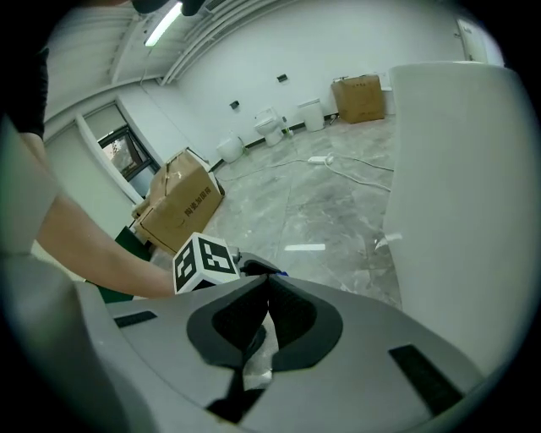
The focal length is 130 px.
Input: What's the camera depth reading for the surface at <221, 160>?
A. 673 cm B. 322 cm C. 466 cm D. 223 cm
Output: B.
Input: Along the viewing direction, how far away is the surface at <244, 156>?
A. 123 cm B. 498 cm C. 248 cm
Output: C.
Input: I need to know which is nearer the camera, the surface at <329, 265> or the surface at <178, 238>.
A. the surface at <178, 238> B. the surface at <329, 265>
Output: B.
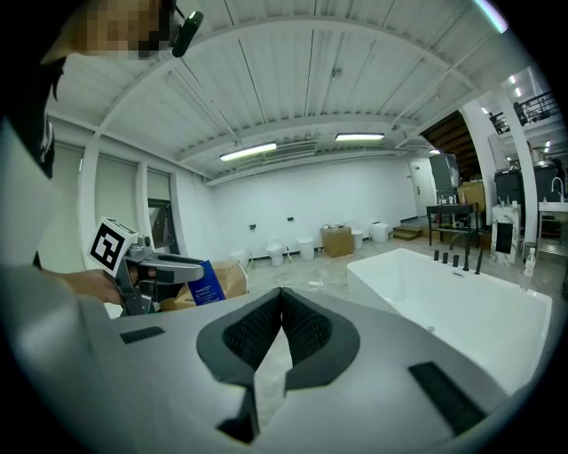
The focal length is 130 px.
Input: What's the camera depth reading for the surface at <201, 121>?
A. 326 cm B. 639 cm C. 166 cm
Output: C.
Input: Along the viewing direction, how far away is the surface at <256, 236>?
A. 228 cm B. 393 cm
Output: B.
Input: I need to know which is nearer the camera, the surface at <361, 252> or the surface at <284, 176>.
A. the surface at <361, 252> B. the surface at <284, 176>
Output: A.
